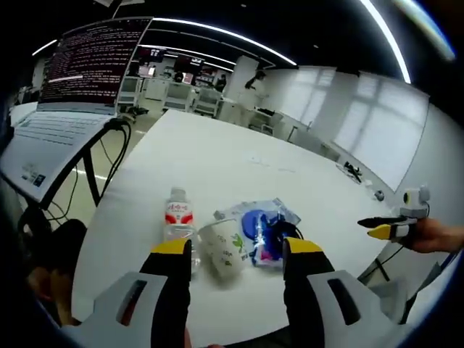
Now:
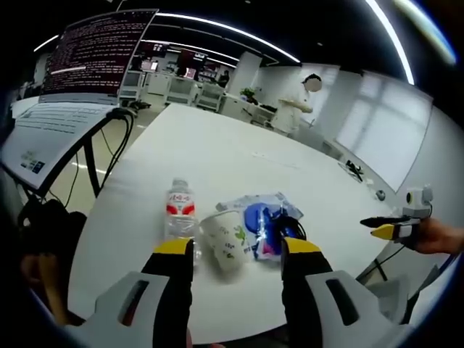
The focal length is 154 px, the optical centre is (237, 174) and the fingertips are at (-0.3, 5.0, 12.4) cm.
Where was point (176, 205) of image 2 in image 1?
[174, 214]
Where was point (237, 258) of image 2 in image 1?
[235, 265]
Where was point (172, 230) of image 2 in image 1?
[171, 239]
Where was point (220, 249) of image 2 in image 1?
[218, 257]
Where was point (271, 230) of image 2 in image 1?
[269, 236]
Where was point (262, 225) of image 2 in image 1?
[260, 231]
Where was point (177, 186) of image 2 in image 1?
[175, 195]
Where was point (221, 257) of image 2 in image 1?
[219, 265]
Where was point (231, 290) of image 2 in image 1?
[230, 295]
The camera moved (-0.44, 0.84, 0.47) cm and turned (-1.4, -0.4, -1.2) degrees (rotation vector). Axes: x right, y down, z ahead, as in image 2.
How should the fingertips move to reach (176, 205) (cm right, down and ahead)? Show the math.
Match in image 1: (174, 214)
Lens distortion: small
Corrected for the turn = (174, 214) rotated by (1.4, 0.4, 1.2) degrees = (175, 209)
Disparity in y = 209 - 205 = 4 px, too small to triangulate
Depth by eye ≈ 22.1 cm
Right of the camera ≈ -9.4 cm
Down from the camera ≈ 4.8 cm
From the fingertips = (right, down, depth) - fingertips = (-9.4, 4.8, 22.1) - (-0.3, 5.0, 12.4) = (-9.1, -0.2, 9.7) cm
Between the fingers? no
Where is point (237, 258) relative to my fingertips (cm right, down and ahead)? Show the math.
Match in image 1: (235, 265)
Lens distortion: too large to triangulate
Depth by eye ≈ 18.9 cm
Right of the camera ≈ 0.0 cm
Down from the camera ≈ 11.6 cm
From the fingertips = (right, down, depth) - fingertips = (0.0, 11.6, 18.9) - (-0.3, 5.0, 12.4) = (0.3, 6.6, 6.5) cm
Between the fingers? no
